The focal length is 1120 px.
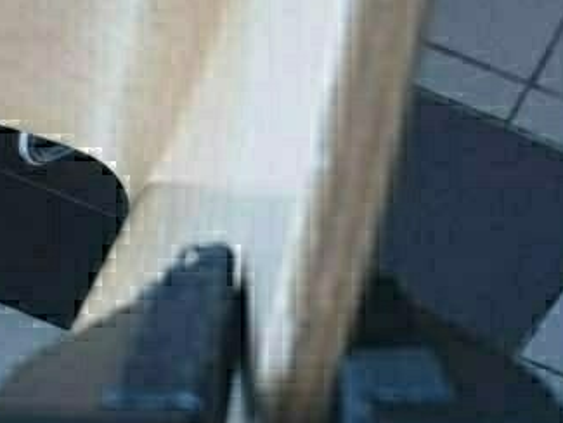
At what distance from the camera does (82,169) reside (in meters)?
1.16

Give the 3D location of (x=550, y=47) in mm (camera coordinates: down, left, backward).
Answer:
(-144, -235, -977)

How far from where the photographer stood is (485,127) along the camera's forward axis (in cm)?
103.0

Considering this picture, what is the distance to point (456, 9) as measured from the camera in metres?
0.97

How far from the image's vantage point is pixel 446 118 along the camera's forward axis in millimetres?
1026

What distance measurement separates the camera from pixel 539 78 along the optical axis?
3.263 ft

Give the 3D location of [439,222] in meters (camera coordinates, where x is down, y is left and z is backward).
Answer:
(0.011, -0.153, -1.086)

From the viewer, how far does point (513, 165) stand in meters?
1.05

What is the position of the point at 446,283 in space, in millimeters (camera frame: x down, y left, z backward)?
(72, -165, -1121)

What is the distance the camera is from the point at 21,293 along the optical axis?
1.25m

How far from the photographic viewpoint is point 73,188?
116.5 cm

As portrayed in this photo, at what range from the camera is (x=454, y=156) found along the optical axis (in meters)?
1.04
